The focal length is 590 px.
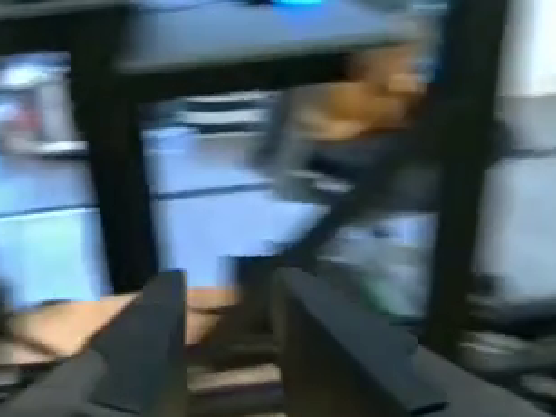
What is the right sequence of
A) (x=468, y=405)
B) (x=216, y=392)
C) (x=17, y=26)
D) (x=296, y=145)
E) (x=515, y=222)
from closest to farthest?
(x=468, y=405)
(x=216, y=392)
(x=17, y=26)
(x=296, y=145)
(x=515, y=222)

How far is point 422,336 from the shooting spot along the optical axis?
1.490 feet

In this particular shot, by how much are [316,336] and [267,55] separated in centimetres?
68.8

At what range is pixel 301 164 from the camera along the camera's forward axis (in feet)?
4.75

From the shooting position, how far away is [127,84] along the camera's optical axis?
2.316 ft

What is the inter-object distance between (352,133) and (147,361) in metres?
1.45

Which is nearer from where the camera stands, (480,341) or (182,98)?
(480,341)

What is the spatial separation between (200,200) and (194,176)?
0.711ft

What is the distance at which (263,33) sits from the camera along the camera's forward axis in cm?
79.6

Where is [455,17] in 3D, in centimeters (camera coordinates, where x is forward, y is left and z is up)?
(35.4, -9.8, 10.8)

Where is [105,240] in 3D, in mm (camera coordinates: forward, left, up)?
(811, 246, -46)

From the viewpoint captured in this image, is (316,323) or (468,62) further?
(468,62)

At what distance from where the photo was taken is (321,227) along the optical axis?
1.383 feet

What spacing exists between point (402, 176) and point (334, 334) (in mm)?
331

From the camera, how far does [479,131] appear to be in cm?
38.1

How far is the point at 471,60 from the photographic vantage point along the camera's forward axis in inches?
14.25

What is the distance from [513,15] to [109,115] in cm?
50.3

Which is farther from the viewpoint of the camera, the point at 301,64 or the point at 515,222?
the point at 515,222

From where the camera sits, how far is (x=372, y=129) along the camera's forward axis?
1.51 m

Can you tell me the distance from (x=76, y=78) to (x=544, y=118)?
2.70 meters

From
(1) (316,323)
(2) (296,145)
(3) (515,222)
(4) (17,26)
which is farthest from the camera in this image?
(3) (515,222)

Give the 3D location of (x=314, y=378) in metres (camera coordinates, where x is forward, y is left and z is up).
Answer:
(0.086, -0.005, -0.024)

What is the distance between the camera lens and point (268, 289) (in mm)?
447
